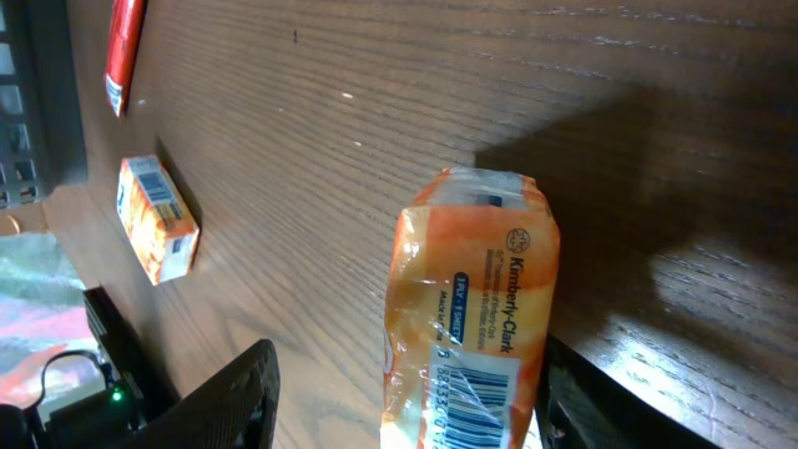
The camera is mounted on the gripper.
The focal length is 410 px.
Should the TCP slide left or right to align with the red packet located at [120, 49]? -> The red packet located at [120, 49]? left.
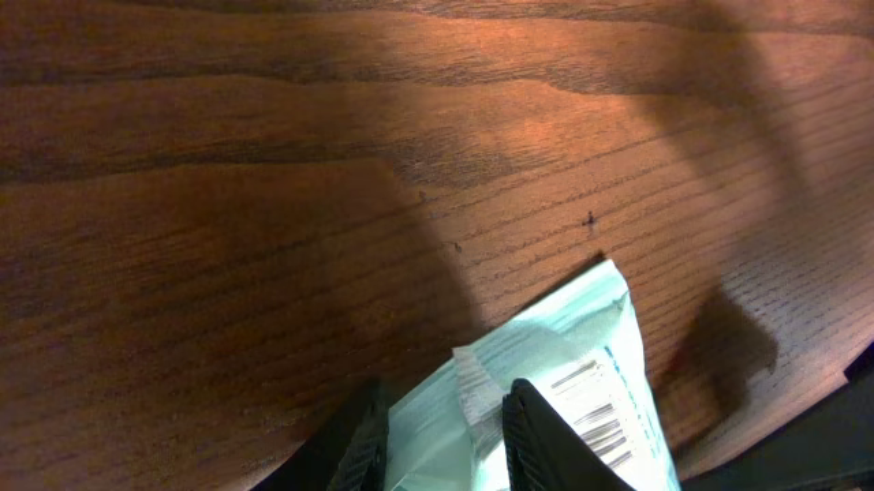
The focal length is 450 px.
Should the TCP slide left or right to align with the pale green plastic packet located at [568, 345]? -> The pale green plastic packet located at [568, 345]? right.
